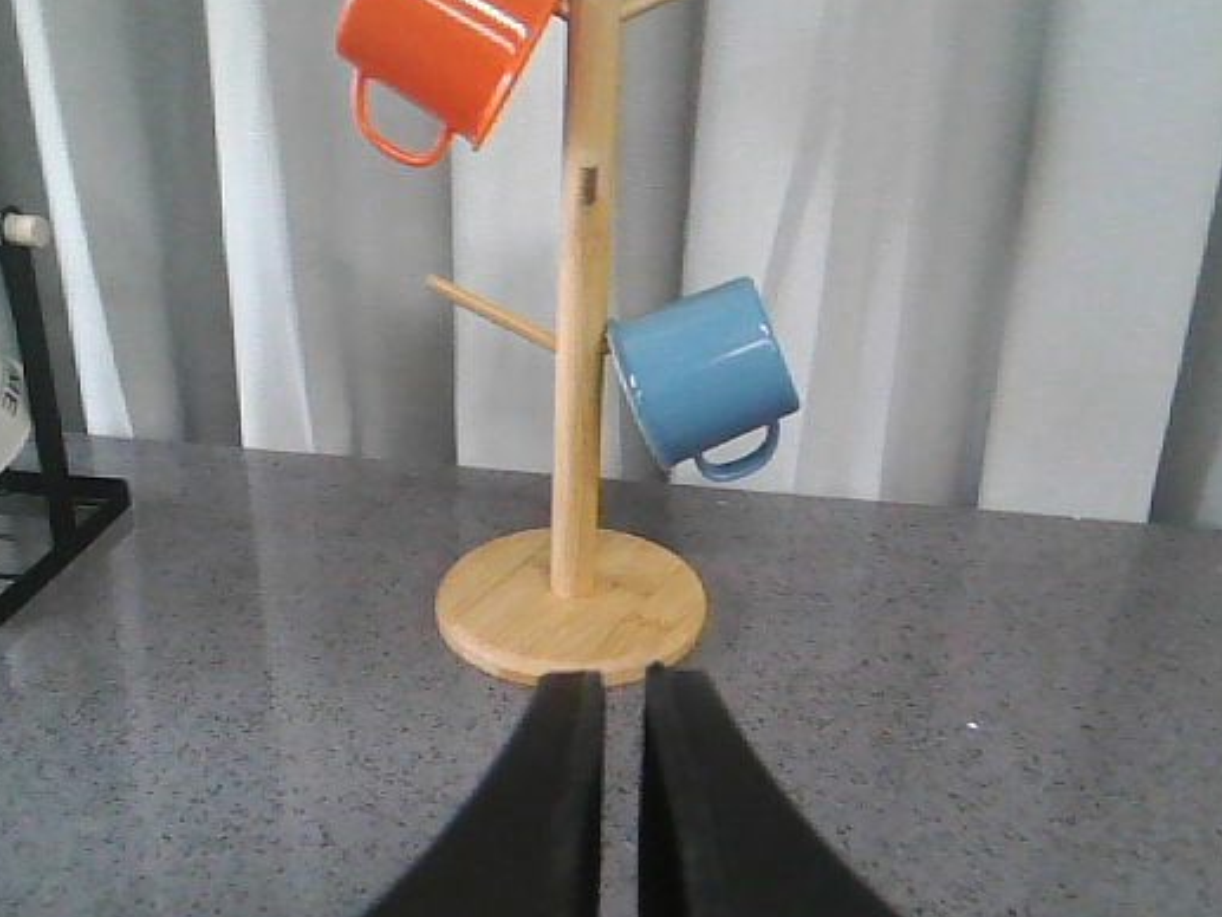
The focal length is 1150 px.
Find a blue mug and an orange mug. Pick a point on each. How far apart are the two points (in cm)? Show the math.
Blue mug: at (703, 369), depth ≈ 48.6 cm
Orange mug: at (445, 15), depth ≈ 43.1 cm
Gap across the image ≈ 16.0 cm
Depth gap = 48.6 − 43.1 = 5.5 cm
Straight-line distance = √(gap across the image² + depth gap²) = √(16.0² + 5.5²) = 16.9 cm
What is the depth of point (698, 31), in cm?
60.9
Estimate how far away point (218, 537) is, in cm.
62.1
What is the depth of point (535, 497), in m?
0.675
